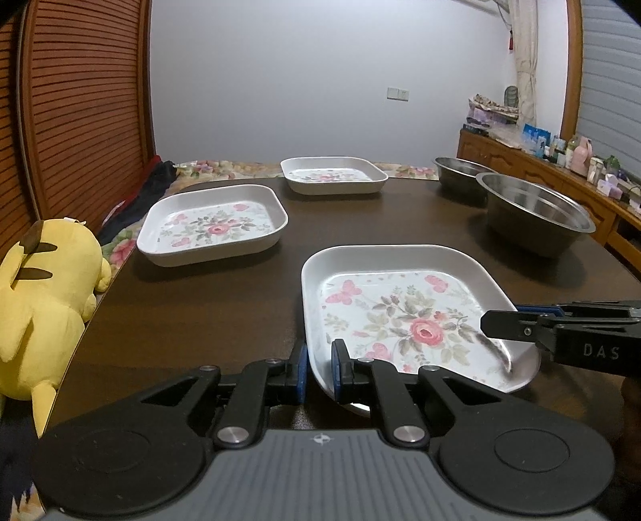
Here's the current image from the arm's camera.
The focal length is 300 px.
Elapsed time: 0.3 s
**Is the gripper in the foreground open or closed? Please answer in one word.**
Open

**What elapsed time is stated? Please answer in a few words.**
0.3 s

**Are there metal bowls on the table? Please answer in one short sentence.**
Yes, there are metal bowls on the table.

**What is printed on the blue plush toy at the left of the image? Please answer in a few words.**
The plush toy is yellow, with brown stripes.

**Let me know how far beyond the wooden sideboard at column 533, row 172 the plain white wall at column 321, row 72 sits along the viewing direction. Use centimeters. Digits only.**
38

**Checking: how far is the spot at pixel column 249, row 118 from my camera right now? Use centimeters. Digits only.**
189

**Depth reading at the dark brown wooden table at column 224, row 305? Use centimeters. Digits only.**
21

